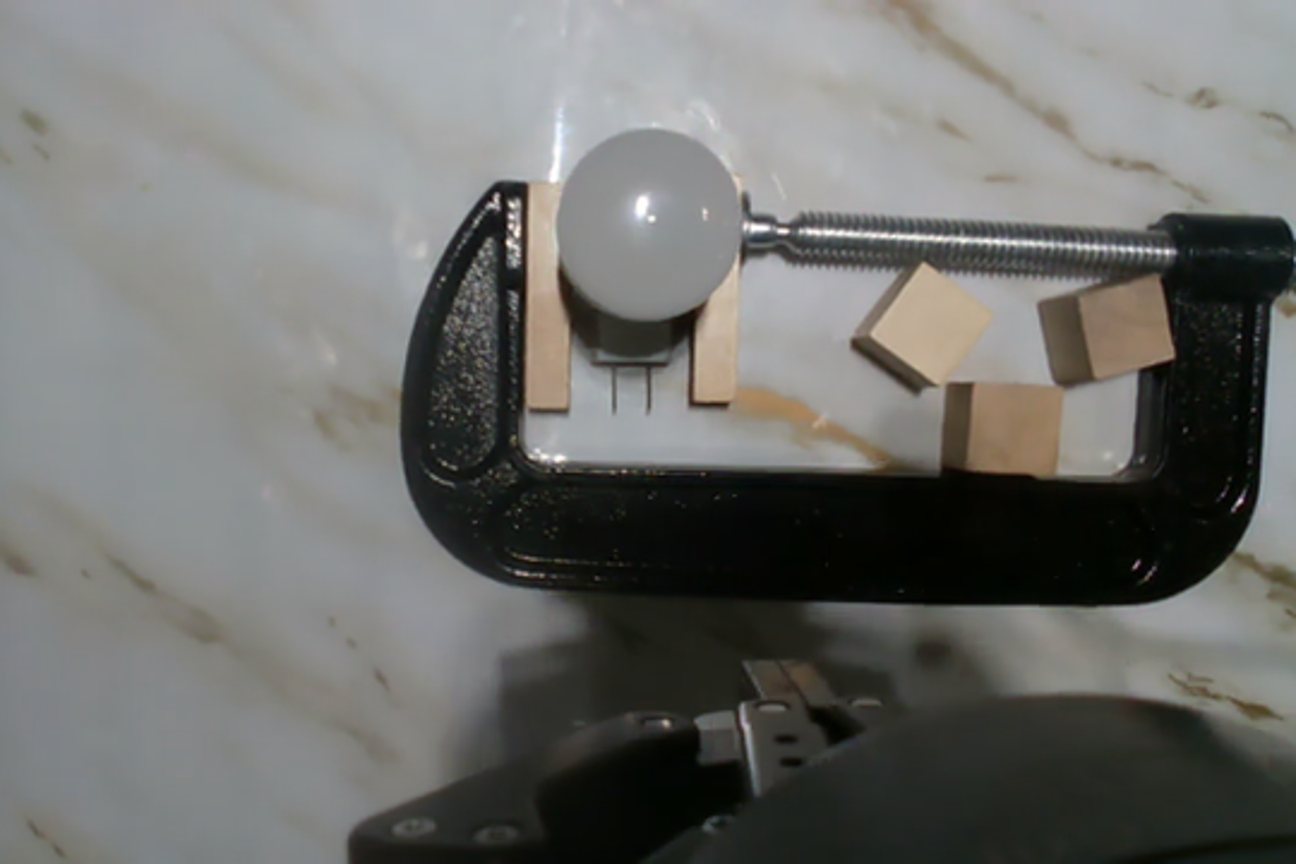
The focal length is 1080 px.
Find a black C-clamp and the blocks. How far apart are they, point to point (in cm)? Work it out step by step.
Black C-clamp: at (819, 529), depth ≈ 37.7 cm
Blocks: at (1004, 430), depth ≈ 36.0 cm
Offset in the image plane ≈ 6.7 cm
Depth offset = 37.7 - 36.0 = 1.7 cm
Straight-line distance = √(offset in the image plane² + depth offset²) = √(6.7² + 1.7²) = 6.9 cm
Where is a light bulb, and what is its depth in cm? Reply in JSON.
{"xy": [649, 222], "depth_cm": 27.5}
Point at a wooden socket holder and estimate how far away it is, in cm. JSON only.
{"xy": [541, 303], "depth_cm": 36.1}
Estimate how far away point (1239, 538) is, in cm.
37.7
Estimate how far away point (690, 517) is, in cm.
37.7
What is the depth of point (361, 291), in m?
0.385
